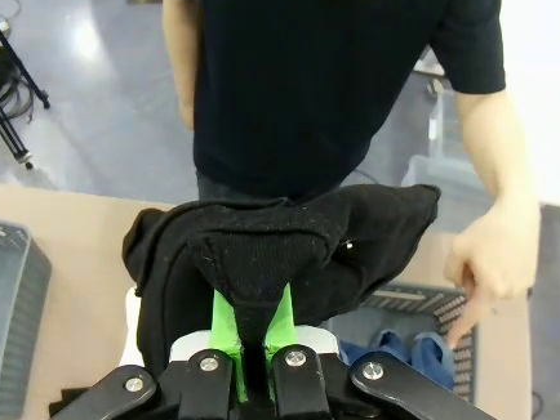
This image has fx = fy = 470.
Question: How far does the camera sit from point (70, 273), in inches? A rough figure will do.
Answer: 28 inches.

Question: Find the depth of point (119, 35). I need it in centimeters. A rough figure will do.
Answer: Point (119, 35) sits about 201 centimeters away.

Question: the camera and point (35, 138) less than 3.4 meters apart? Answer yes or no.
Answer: yes

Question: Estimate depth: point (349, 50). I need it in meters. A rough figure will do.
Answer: Close to 0.58 meters.

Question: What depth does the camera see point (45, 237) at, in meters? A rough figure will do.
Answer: Maybe 0.73 meters.

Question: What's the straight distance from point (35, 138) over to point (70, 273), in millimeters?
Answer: 1291 millimeters

